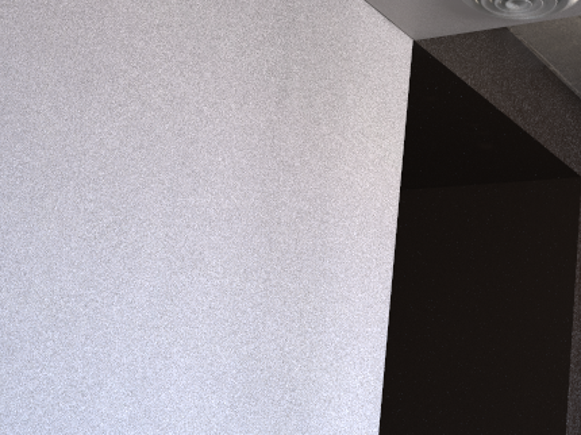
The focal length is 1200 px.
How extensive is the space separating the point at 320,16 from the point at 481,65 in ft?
3.41

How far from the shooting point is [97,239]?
2504 millimetres

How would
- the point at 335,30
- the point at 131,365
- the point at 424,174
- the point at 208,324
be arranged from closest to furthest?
the point at 131,365
the point at 208,324
the point at 335,30
the point at 424,174

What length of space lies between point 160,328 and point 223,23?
2.53 ft

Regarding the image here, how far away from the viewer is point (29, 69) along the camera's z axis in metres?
2.37

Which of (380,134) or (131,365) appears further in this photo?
(380,134)

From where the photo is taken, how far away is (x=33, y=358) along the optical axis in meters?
2.33

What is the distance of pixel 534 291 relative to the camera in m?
4.94

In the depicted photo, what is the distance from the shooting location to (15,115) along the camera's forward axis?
233 cm

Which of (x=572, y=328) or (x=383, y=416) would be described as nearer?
(x=572, y=328)

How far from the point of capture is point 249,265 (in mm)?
2957

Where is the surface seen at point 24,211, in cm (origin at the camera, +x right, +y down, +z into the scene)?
(-52, -1, 234)

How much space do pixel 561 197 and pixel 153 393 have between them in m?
2.79

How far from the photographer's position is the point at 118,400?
8.29 feet

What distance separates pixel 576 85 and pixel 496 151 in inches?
17.1

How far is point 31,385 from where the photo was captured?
2.32 m

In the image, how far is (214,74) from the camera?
2879 millimetres

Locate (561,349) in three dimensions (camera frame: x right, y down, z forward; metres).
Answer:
(1.09, 0.53, 4.81)

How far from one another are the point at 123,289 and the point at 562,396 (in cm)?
268

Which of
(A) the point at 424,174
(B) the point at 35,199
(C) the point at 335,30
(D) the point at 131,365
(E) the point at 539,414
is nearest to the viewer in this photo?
(B) the point at 35,199

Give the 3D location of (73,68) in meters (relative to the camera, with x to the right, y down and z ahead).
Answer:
(-0.44, -0.30, 2.48)

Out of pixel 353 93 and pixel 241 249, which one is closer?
pixel 241 249

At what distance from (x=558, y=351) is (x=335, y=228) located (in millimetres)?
1847
